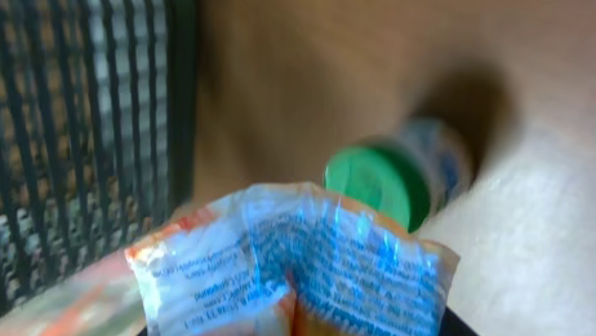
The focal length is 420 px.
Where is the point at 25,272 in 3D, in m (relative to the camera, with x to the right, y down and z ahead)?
(-0.281, 0.107, 0.425)

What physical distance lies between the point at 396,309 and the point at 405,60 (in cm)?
25.8

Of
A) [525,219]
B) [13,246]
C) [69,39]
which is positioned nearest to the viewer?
[525,219]

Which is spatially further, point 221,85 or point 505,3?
point 221,85

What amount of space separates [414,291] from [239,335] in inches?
1.16

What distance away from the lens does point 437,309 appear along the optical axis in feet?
0.230

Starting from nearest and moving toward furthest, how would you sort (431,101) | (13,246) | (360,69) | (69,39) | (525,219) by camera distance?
(525,219)
(431,101)
(360,69)
(69,39)
(13,246)

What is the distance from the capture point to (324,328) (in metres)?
0.069

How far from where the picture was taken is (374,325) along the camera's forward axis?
6.8 cm

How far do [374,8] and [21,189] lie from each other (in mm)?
351

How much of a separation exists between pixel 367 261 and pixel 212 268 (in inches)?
1.00

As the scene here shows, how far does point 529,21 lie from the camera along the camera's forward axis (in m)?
0.237

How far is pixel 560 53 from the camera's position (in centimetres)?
23.1

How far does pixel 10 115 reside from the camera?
348mm

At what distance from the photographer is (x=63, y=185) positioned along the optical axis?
418 mm

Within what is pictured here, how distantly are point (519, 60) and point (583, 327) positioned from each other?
172 millimetres

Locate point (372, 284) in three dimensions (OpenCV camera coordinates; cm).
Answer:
(1.2, 1.9, 6.9)

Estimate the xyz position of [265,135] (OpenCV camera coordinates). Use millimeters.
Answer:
(-35, -35, 439)

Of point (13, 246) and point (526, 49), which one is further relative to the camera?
point (13, 246)

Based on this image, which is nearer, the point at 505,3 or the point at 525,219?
the point at 505,3

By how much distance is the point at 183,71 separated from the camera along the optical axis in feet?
1.572

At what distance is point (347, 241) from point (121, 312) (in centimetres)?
127.2

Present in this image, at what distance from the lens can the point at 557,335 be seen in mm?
280
